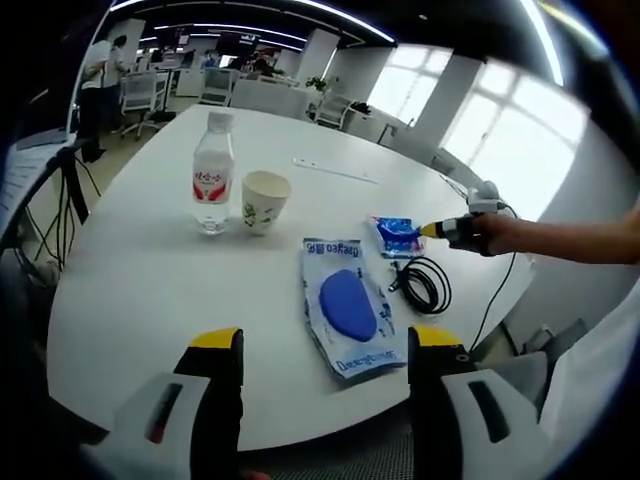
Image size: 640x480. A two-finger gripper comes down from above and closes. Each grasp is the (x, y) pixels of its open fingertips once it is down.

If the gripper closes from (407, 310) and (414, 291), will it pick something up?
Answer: Yes

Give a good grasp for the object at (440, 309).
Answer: [[402, 260], [412, 280]]

